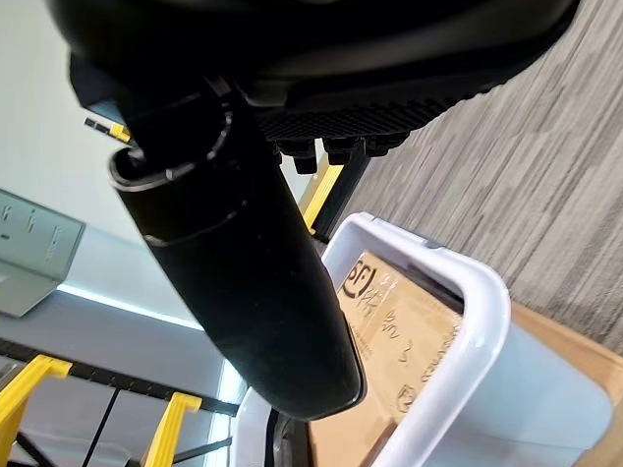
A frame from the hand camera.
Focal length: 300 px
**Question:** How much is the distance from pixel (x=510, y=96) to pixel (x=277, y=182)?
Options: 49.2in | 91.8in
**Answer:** 49.2in

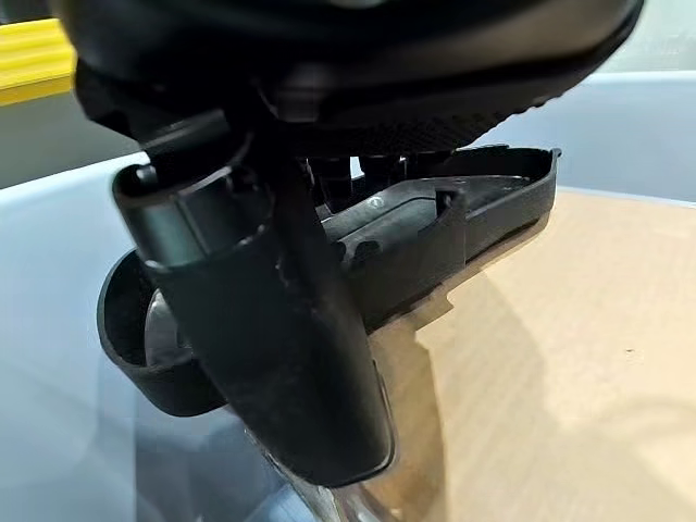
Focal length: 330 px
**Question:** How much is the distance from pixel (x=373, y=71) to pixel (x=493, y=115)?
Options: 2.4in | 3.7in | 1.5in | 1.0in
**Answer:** 1.0in

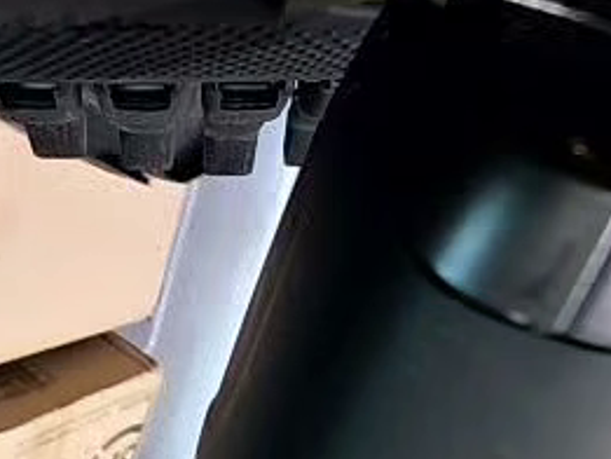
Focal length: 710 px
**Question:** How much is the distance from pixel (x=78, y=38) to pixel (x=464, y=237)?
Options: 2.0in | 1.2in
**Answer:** 2.0in

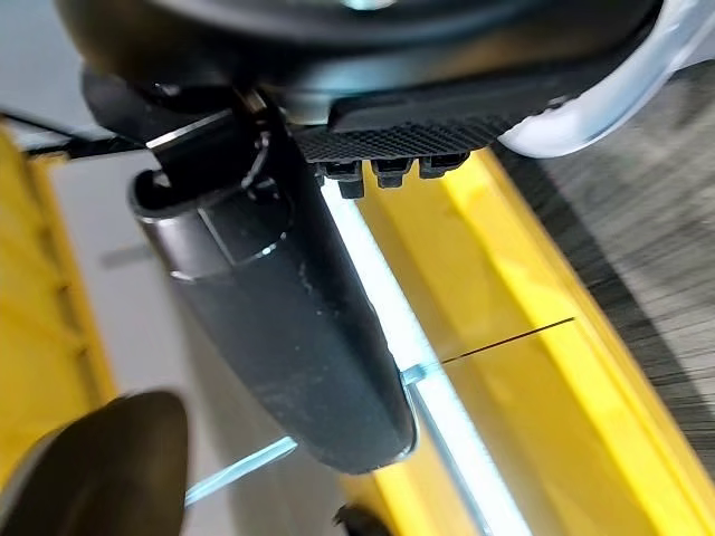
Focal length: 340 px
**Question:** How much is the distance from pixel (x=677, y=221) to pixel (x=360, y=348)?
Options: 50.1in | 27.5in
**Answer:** 27.5in

